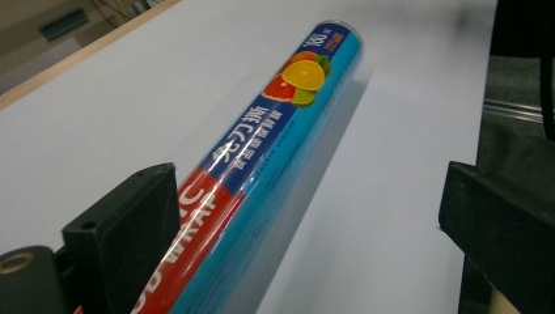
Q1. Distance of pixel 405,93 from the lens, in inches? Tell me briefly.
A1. Pixel 405,93 has a depth from the camera of 10.6 inches.

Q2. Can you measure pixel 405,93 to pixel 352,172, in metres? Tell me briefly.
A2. Measured in 3D, the distance from pixel 405,93 to pixel 352,172 is 0.111 metres.

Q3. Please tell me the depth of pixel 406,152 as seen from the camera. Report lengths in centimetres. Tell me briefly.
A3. The range from the camera to pixel 406,152 is 22.1 centimetres.

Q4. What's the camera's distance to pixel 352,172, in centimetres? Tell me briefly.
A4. Along the camera's viewing axis, pixel 352,172 is 21.5 centimetres out.

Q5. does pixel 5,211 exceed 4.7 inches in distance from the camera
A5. yes

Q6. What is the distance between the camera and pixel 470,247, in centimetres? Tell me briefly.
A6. The distance from the camera to pixel 470,247 is 8.2 centimetres.

